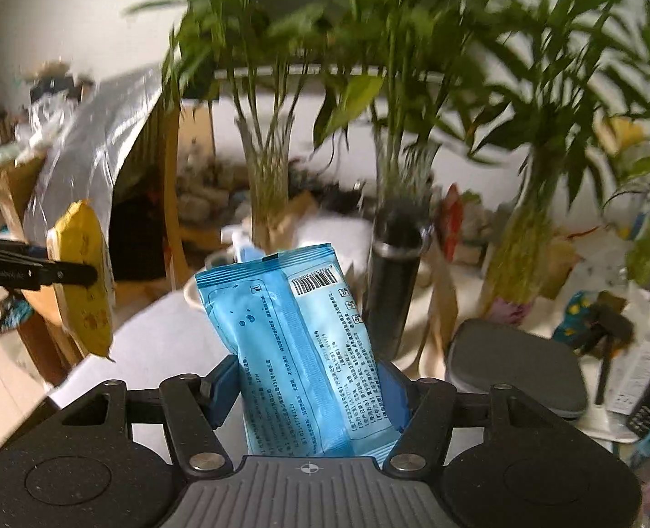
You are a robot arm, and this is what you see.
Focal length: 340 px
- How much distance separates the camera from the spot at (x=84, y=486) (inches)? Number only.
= 1.5
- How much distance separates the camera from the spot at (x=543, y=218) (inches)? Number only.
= 17.4
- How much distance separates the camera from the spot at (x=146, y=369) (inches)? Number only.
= 17.9
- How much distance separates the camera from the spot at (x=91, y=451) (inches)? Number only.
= 1.9
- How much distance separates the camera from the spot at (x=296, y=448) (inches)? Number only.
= 4.3
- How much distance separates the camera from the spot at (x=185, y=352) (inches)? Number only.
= 19.3
